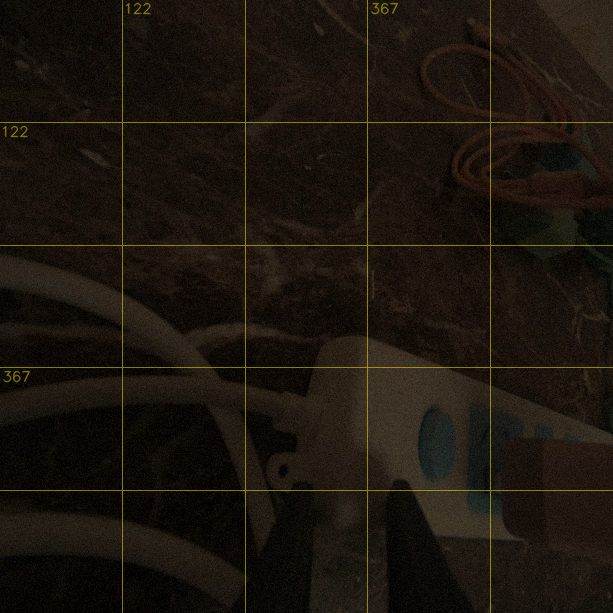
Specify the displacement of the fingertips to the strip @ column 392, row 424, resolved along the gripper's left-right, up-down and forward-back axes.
right by 1.5 cm, then up by 1.1 cm, then forward by 1.7 cm
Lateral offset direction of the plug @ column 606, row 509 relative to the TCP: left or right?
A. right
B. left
A
